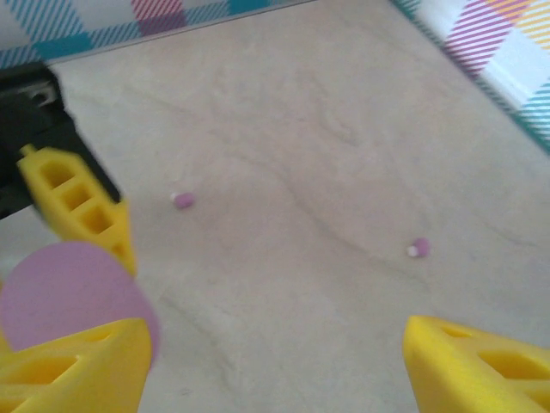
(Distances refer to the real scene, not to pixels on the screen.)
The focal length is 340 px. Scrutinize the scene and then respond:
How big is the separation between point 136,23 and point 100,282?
627 millimetres

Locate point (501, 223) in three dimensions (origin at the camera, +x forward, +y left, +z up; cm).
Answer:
(41.2, -28.4, -1.9)

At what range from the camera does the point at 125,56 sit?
534mm

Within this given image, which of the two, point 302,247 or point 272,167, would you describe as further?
point 272,167

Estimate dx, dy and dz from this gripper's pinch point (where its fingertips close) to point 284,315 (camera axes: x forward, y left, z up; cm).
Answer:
(25.9, -1.3, -7.7)

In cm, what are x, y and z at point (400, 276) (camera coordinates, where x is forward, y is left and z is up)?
(37.6, -14.5, -7.7)

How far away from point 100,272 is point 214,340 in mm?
244

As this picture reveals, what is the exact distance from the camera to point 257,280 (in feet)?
1.209

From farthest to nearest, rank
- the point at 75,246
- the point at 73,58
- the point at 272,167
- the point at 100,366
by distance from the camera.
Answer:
the point at 73,58 → the point at 272,167 → the point at 75,246 → the point at 100,366

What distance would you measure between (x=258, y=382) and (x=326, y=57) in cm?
48.1

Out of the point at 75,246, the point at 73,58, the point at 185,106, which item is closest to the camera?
the point at 75,246

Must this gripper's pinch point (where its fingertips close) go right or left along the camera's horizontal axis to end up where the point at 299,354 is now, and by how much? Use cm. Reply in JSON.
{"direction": "right", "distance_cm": 2.7}

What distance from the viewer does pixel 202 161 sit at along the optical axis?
44.2 cm

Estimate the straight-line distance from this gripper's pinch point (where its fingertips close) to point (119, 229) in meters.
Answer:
0.084

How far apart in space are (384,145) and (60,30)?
0.559 m

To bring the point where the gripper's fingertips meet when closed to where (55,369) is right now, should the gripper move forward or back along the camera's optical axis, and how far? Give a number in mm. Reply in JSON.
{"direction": "back", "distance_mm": 21}

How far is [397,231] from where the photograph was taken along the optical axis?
40.1 cm

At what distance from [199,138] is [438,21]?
467 mm

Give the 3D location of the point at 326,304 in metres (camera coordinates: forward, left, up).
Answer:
(0.359, -0.060, -0.102)

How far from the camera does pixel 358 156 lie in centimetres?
45.4

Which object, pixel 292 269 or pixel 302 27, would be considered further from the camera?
pixel 302 27

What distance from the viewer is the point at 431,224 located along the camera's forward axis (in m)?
0.408

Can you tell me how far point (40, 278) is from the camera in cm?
11.6

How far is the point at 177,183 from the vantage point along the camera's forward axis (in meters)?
0.424

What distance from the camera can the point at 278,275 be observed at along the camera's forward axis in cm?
37.2

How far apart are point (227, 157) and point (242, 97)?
110mm

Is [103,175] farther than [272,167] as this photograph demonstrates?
No
